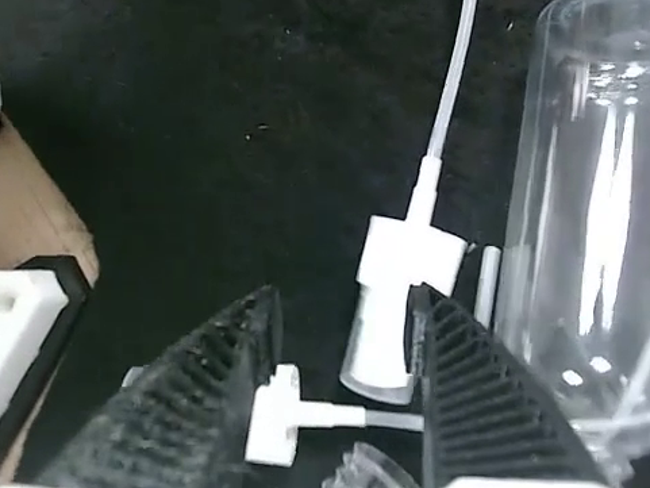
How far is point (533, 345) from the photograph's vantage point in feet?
0.43

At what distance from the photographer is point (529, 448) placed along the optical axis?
0.09 metres

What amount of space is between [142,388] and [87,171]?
0.284 feet

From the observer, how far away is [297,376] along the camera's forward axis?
0.519ft

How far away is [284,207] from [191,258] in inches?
1.11

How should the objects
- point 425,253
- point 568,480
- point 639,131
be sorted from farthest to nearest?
point 425,253 > point 639,131 > point 568,480

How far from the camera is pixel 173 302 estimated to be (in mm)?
162

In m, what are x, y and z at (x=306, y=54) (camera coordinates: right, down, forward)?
(-0.005, -0.051, 0.163)

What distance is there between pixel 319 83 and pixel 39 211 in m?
0.08

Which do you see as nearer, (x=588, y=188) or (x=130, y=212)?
(x=588, y=188)

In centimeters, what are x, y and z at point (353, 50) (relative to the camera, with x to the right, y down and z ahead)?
(0.8, -5.1, 16.2)

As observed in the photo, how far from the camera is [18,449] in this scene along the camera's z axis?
0.538ft

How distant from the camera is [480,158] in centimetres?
15.8

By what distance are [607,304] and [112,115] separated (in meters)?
0.13

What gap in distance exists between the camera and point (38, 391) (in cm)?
16.3

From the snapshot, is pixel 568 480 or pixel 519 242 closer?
pixel 568 480

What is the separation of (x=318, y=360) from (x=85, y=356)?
61mm

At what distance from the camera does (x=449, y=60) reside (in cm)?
16.0

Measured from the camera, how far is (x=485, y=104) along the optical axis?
0.16 m

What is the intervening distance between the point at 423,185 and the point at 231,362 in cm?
7.5

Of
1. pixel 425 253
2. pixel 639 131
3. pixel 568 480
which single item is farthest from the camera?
pixel 425 253

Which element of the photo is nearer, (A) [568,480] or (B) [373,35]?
(A) [568,480]

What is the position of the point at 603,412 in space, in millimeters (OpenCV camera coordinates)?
(56, 34, 123)
